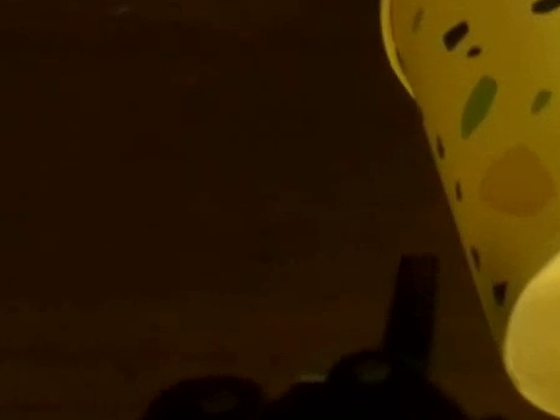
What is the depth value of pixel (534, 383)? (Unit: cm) 16.0 cm.
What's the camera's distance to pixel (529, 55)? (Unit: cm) 16.3 cm.
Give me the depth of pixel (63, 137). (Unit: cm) 26.2 cm.
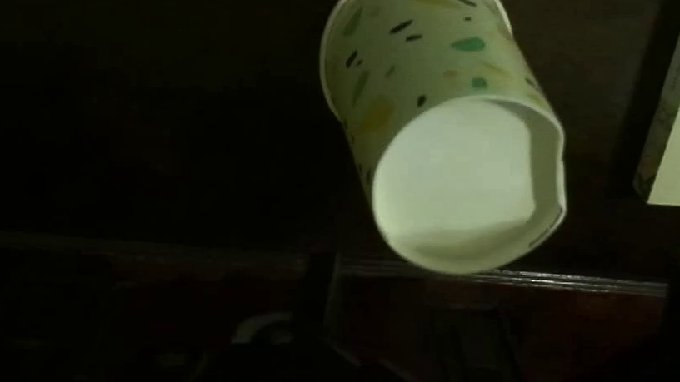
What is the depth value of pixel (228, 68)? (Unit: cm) 26.7 cm.
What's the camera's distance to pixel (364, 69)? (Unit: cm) 20.8 cm.
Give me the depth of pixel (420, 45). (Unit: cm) 19.5 cm.
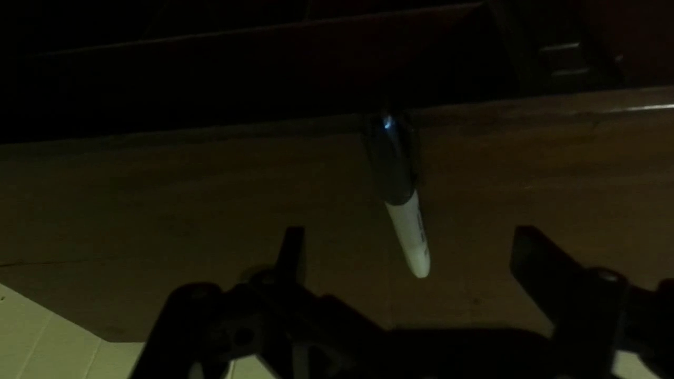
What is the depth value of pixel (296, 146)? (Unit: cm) 17.4 cm.
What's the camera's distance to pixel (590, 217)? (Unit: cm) 20.5 cm.
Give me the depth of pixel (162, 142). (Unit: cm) 17.8 cm.
